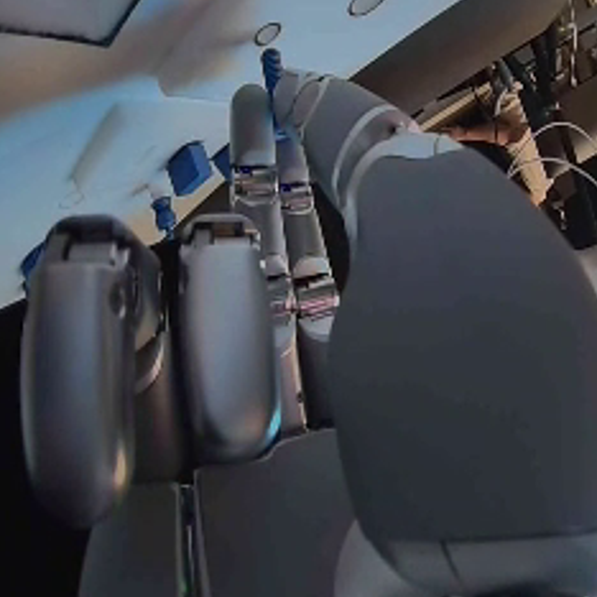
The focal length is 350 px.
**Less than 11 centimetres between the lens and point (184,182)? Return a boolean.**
false

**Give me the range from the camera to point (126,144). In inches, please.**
5.7 inches

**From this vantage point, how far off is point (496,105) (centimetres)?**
131.4 centimetres

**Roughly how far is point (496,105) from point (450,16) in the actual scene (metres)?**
1.460 metres

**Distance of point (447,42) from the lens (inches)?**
10.8 inches

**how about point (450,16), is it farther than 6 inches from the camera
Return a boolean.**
true

